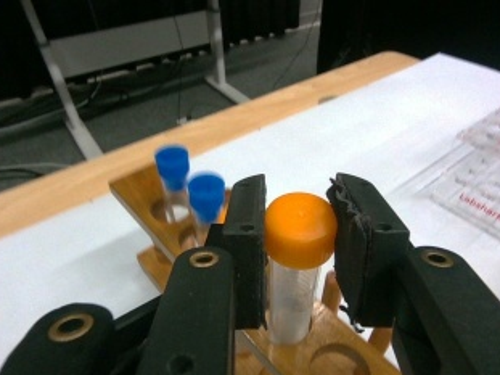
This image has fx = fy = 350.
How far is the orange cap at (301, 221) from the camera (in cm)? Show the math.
Physical size ~ 1.9 cm
Opposite edges: (301, 193), (301, 269)
Size in the image = 269 - 193 = 76 px
Depth = focal length * physical size / size in the image = 350 * 1.9 / 76 = 8.8 cm
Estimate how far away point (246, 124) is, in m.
0.47
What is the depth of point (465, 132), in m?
0.28
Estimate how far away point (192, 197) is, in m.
0.15
